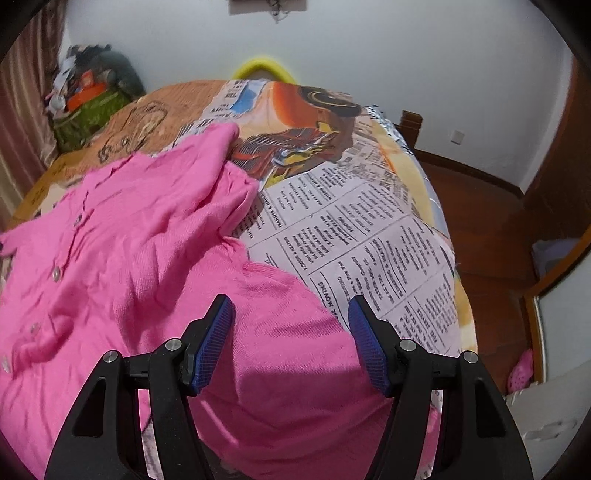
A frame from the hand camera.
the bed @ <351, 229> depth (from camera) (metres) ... 0.15
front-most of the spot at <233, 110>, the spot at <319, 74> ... spot at <233, 110>
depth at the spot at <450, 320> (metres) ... 0.10
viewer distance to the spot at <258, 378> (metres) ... 0.09
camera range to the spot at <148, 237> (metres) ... 0.14
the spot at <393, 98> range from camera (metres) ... 1.02
